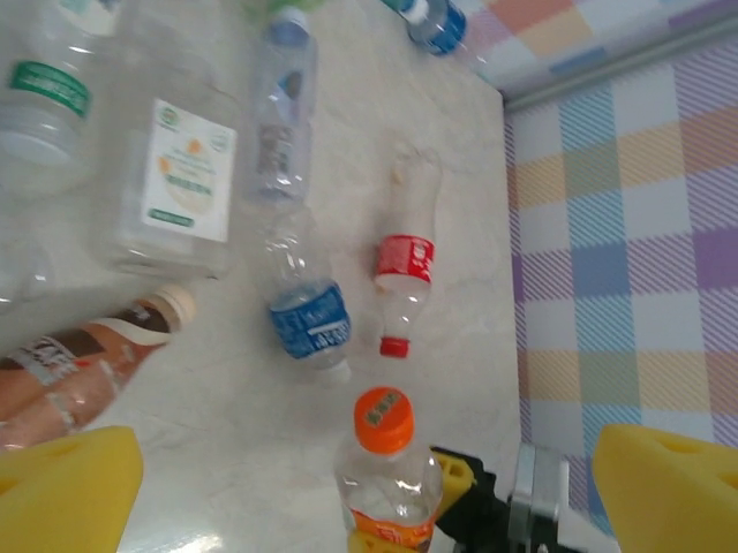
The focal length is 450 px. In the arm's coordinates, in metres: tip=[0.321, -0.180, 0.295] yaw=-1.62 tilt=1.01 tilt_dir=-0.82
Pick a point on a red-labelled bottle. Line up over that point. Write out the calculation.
Red-labelled bottle: at (404, 279)
Where the gripper would land: (56, 401)
Gap right in the picture ≈ 0.303 m
Gap up in the picture ≈ 0.109 m
Picture right, in the arm's axes = (cos(yaw), sin(yaw)) = (cos(-1.62), sin(-1.62)) = (-0.049, -0.999)
Picture up, in the arm's axes = (-sin(yaw), cos(yaw)) = (0.999, -0.049)
Move = gap right × picture right + gap up × picture up = 0.303 × (-0.049, -0.999) + 0.109 × (0.999, -0.049) = (0.094, -0.308) m
New position = tip + move = (0.321, -0.180) + (0.094, -0.308) = (0.415, -0.488) m
Distance to move = √(0.094² + (-0.308)²) = 0.322 m
Lined up before the move (within 0.02 m)? 0.322 ≥ 0.02, so no
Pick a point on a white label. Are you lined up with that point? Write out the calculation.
White label: at (190, 149)
Where the gripper would land: (56, 401)
Gap right in the picture ≈ 0.062 m
Gap up in the picture ≈ 0.165 m
Picture right, in the arm's axes = (cos(yaw), sin(yaw)) = (cos(-1.62), sin(-1.62)) = (-0.049, -0.999)
Picture up, in the arm's axes = (-sin(yaw), cos(yaw)) = (0.999, -0.049)
Move = gap right × picture right + gap up × picture up = 0.062 × (-0.049, -0.999) + 0.165 × (0.999, -0.049) = (0.162, -0.070) m
New position = tip + move = (0.321, -0.180) + (0.162, -0.070) = (0.483, -0.250) m
Distance to move = √(0.162² + (-0.070)²) = 0.176 m
Lined up (within 0.02 m)? 0.176 ≥ 0.02, so no
